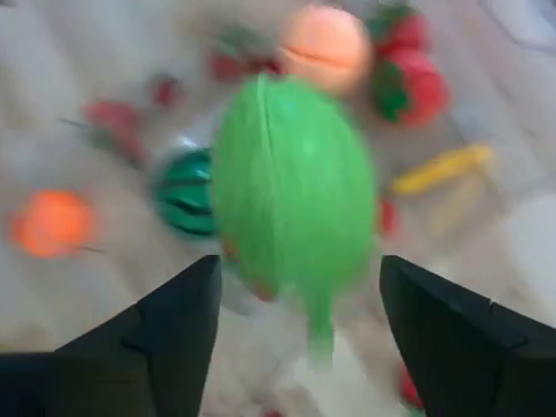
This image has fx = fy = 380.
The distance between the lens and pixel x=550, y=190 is 26 centimetres.
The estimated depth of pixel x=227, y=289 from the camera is 29 centimetres.
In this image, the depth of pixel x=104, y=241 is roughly 30 centimetres.
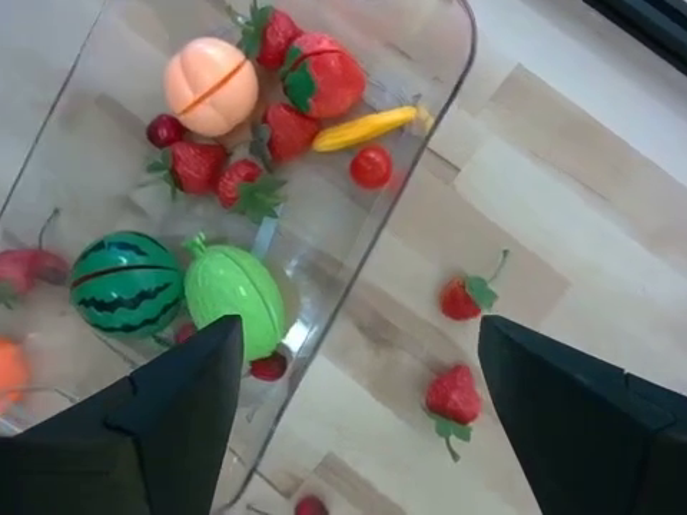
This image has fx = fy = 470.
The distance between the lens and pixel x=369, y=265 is 30 centimetres.
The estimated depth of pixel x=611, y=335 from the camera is 29 centimetres.
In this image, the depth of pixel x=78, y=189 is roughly 31 centimetres.
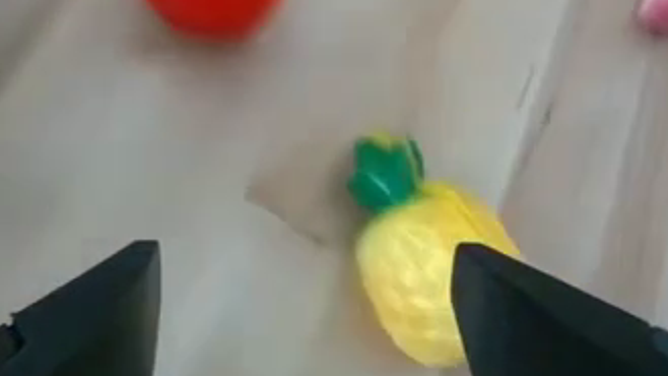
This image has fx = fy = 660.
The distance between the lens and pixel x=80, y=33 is 22 centimetres.
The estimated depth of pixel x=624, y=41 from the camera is 31 centimetres.
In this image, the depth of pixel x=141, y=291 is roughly 9 centimetres.
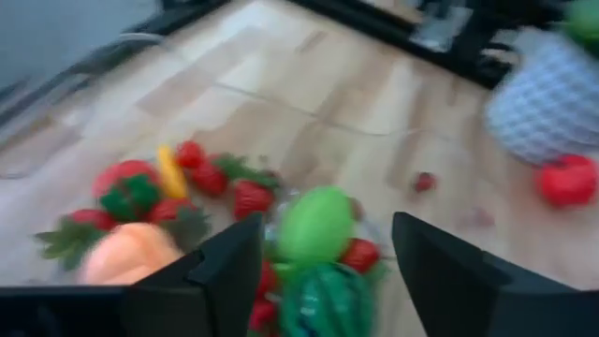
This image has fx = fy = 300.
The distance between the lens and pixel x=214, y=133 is 31 centimetres.
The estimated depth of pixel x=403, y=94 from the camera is 42 centimetres.
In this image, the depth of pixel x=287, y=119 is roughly 34 centimetres.
